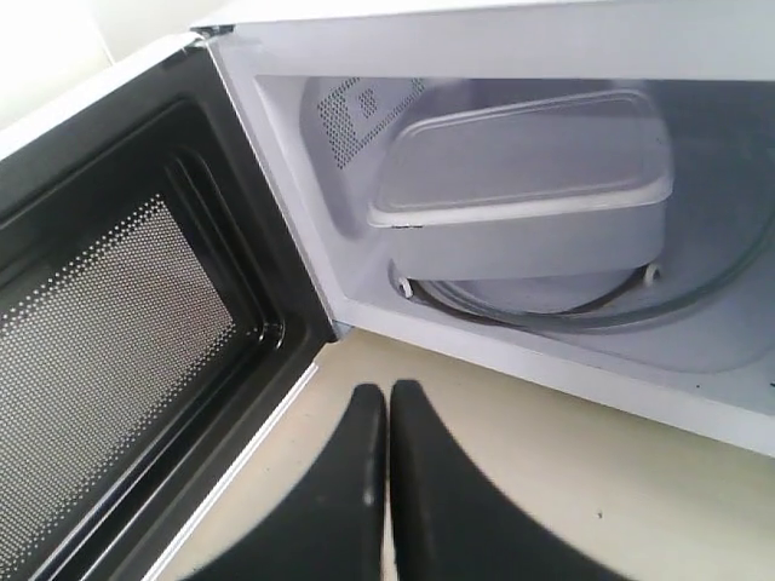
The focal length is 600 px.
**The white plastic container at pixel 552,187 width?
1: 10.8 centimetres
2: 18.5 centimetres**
2

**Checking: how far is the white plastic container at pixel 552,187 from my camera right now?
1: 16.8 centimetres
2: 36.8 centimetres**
2

